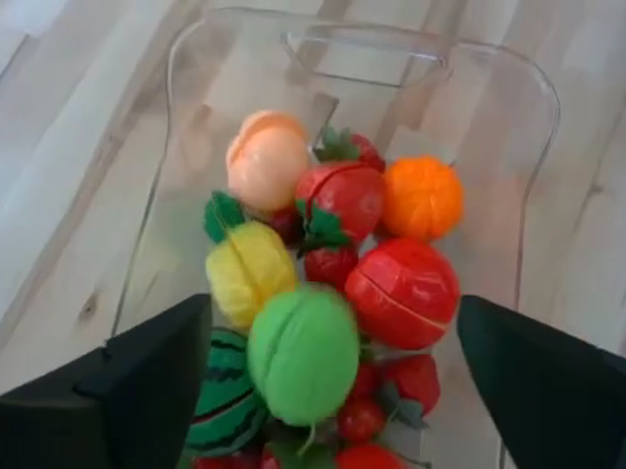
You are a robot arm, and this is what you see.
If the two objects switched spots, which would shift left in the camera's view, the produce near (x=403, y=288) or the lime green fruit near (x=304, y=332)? the produce
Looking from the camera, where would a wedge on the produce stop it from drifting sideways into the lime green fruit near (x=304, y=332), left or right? left
